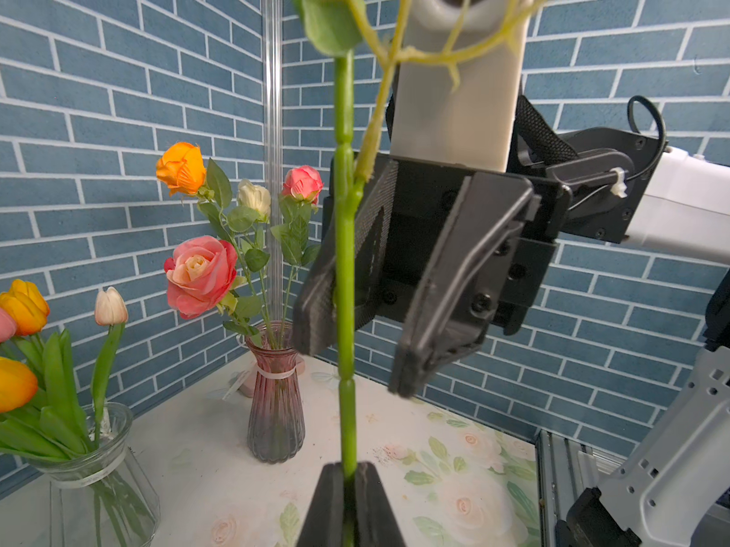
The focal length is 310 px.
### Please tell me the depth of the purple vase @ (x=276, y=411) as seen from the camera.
48.1 centimetres

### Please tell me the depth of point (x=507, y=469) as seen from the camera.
57.3 centimetres

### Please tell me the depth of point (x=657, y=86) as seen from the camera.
49.3 centimetres

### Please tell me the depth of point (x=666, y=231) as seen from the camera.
22.9 centimetres

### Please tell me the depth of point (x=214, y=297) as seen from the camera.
30.5 centimetres

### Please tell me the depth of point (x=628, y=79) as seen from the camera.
50.5 centimetres

